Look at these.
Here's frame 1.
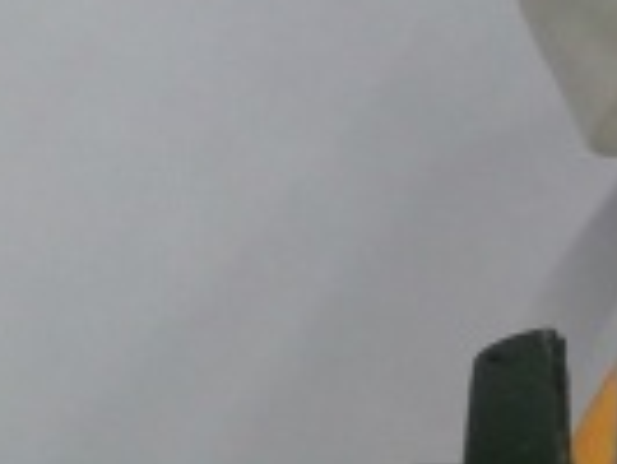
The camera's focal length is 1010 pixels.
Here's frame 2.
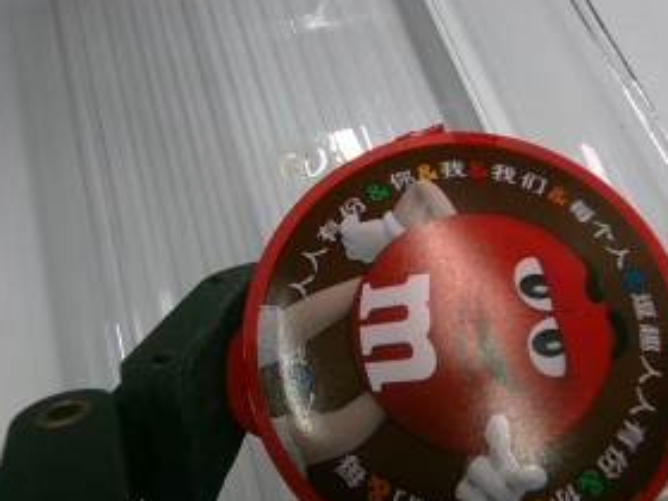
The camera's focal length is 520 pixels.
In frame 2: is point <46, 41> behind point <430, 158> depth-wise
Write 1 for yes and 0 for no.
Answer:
1
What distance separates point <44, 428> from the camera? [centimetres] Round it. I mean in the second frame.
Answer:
6
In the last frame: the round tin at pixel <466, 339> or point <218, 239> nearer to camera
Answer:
round tin at pixel <466, 339>
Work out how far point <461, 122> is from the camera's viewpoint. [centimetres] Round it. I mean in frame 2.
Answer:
20
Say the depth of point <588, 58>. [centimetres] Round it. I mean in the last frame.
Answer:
21
